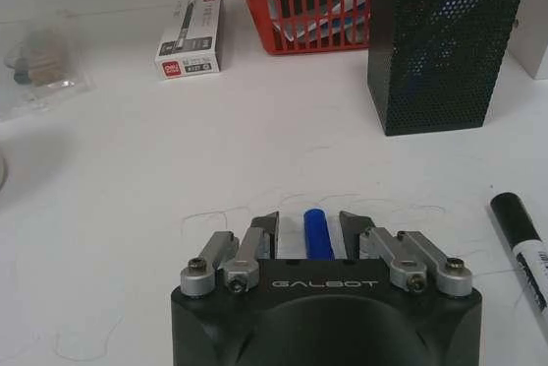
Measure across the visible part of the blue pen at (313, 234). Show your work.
True size ≈ 1.4 cm
Edge pixels: (304, 236), (329, 233)
Apparent size = √((329 − 304)² + (236 − 233)²) = 25 px
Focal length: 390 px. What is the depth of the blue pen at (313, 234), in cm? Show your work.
Depth = focal length × true size ÷ apparent size = 390 × 1.4 ÷ 25 = 21.8 cm
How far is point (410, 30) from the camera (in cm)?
22.7
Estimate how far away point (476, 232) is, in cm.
21.5
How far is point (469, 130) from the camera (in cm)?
27.6
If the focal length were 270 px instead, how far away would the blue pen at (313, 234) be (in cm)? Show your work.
Depth = focal length × true size ÷ apparent size = 270 × 1.4 ÷ 25 = 15.1 cm
